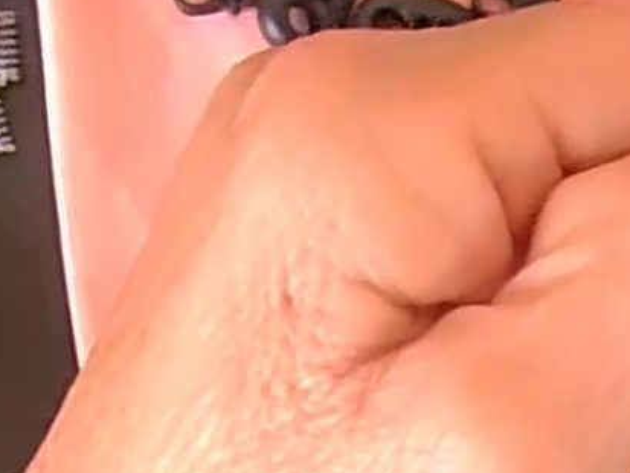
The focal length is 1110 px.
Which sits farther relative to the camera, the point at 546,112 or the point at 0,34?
the point at 0,34

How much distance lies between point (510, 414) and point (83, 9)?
11.1 cm

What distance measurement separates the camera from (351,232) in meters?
0.108

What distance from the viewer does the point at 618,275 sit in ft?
0.341

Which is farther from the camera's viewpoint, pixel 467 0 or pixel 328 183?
pixel 467 0

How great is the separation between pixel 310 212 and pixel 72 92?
8.2 cm

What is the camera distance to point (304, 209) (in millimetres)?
109

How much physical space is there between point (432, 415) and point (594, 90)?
0.136ft

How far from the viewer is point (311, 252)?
0.355 ft

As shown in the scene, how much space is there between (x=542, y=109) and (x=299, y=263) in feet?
0.102

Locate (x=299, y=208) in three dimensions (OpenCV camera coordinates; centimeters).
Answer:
(-0.1, -0.3, 10.9)

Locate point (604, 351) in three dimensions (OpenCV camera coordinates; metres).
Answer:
(0.027, 0.011, 0.102)

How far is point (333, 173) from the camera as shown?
109mm

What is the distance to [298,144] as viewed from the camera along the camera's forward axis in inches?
4.34

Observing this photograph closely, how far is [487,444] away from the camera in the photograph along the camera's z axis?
0.099m

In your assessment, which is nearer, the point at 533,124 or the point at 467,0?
the point at 533,124

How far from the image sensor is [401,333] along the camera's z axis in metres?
0.107

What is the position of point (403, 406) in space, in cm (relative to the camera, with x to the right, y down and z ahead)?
(0.8, 1.6, 10.1)

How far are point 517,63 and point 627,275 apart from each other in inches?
1.01

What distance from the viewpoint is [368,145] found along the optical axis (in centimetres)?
10.8
